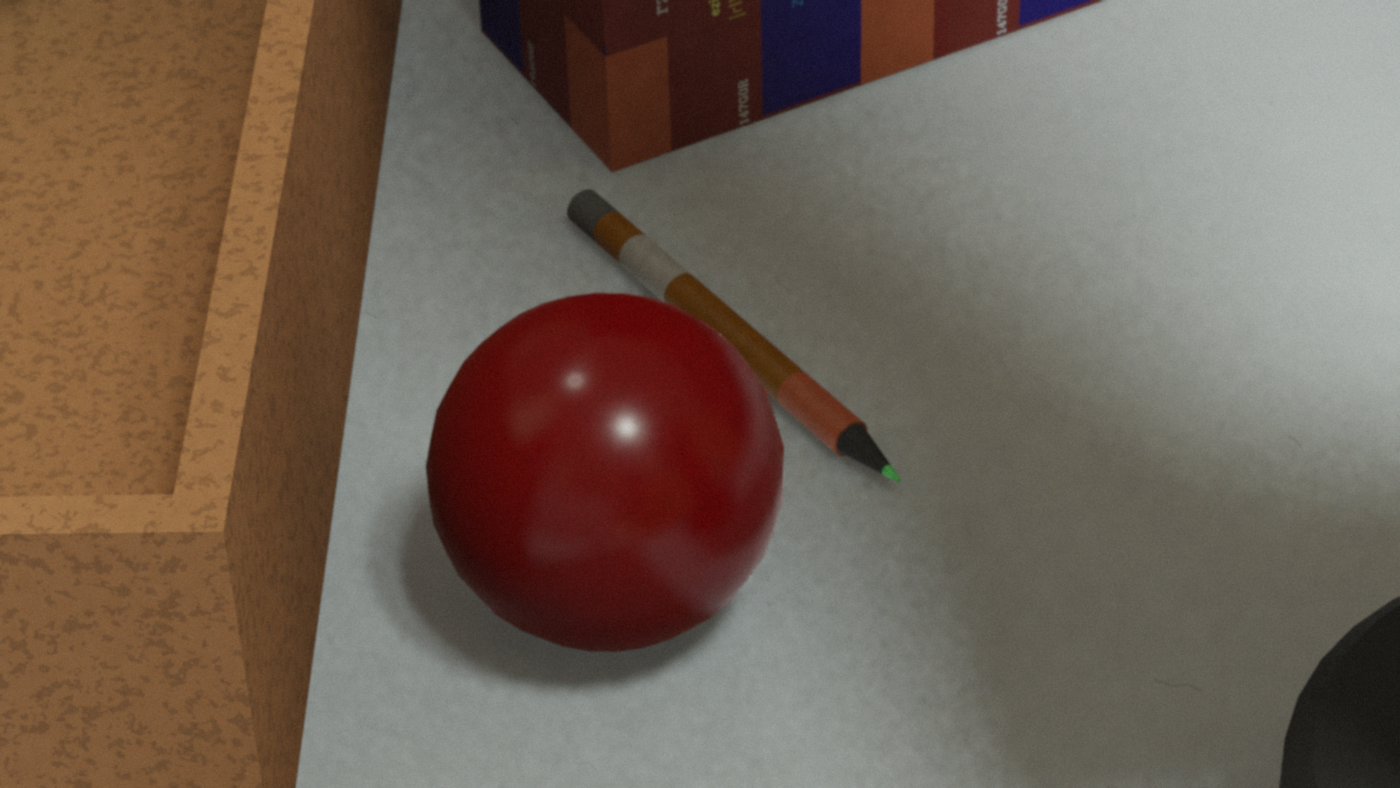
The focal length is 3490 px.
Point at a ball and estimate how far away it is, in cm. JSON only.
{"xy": [605, 471], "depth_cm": 52.5}
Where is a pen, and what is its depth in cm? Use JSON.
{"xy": [719, 315], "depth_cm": 61.7}
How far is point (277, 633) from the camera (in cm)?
52.4
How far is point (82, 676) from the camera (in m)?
0.493
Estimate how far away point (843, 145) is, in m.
0.667
